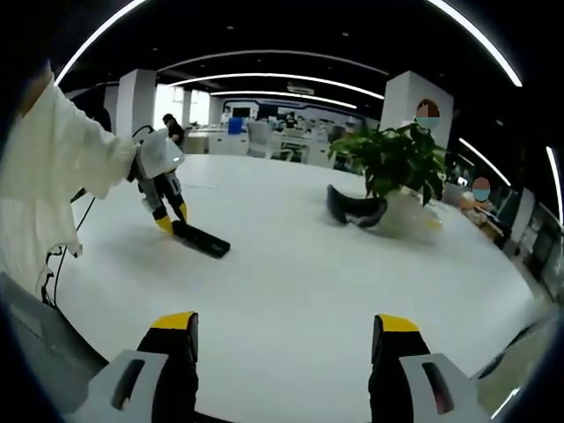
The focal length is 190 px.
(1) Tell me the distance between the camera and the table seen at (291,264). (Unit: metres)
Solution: 0.32 metres
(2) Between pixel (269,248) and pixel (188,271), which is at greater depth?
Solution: pixel (269,248)
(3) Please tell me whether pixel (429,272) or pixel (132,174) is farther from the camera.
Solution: pixel (429,272)
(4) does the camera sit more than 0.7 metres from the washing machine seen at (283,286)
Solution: I don't see any washing machine in this image.
